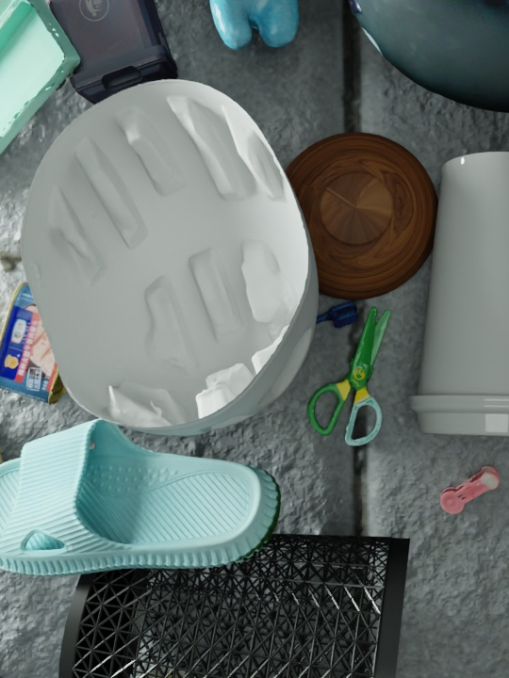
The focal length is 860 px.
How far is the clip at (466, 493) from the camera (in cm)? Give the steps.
Edge pixels: (441, 507), (499, 473)
Actual span: about 5.8 cm
Span in the image = sqrt((499 - 441)^2 + (507 - 473)^2) = 67 px
Distance from the camera = focal length * actual span / span in the image = 860 * 5.8 / 67 = 74.4 cm
